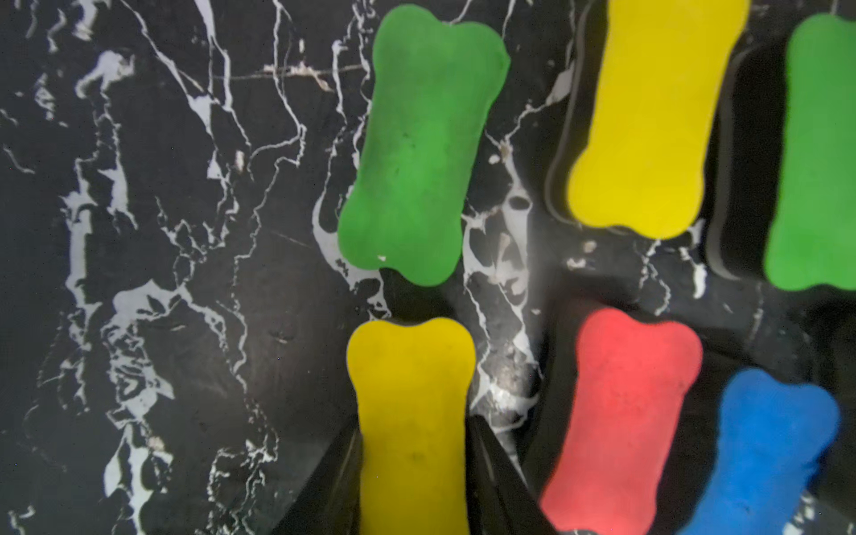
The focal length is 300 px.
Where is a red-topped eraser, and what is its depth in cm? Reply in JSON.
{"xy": [630, 417], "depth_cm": 9.6}
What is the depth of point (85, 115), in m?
0.106
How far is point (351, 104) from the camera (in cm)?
10.4
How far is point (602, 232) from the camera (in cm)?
10.7
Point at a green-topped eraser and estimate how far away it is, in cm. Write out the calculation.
Location: (417, 144)
Endpoints: (365, 132), (474, 160)
Apparent size = √((474 - 365)² + (160 - 132)²) = 113 px
True size ≈ 3.2 cm
Distance from the camera = focal length · true size / apparent size = 300 · 3.2 / 113 = 8.5 cm
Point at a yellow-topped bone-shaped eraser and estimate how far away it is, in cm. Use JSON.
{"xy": [410, 393], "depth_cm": 8.5}
